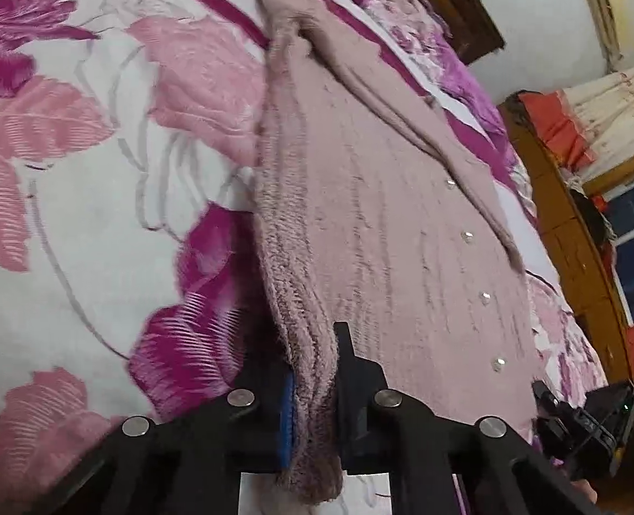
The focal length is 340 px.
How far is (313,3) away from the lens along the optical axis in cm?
30.5

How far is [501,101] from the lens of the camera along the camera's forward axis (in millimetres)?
2159

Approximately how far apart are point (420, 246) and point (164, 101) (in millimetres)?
170

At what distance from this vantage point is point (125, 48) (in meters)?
0.106

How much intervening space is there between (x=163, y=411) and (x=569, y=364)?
682 mm

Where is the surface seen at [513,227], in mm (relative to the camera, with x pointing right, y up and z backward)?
(358, 52, -544)

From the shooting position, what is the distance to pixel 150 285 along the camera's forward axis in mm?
85

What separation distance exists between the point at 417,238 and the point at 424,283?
3.2 centimetres

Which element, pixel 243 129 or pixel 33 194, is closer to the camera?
pixel 33 194

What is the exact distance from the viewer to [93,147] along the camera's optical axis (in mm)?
84

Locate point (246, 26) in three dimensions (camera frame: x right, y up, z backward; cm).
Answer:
(-4.8, 15.9, -19.2)

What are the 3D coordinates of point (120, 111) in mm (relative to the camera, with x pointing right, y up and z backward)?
(-68, 50, -96)

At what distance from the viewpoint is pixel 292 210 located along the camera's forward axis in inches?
5.15

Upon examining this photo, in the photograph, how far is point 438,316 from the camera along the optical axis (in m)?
0.193

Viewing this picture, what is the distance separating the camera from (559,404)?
30.2cm

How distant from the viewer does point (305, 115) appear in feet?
0.555

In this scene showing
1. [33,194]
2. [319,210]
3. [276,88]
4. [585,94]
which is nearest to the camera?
[33,194]

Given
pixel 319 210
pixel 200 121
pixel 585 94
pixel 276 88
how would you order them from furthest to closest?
1. pixel 585 94
2. pixel 276 88
3. pixel 319 210
4. pixel 200 121

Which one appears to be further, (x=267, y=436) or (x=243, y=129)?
(x=243, y=129)

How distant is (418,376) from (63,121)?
179mm

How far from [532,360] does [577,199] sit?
6.334 ft

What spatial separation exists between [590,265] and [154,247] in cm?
202.3

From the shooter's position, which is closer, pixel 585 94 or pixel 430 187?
pixel 430 187
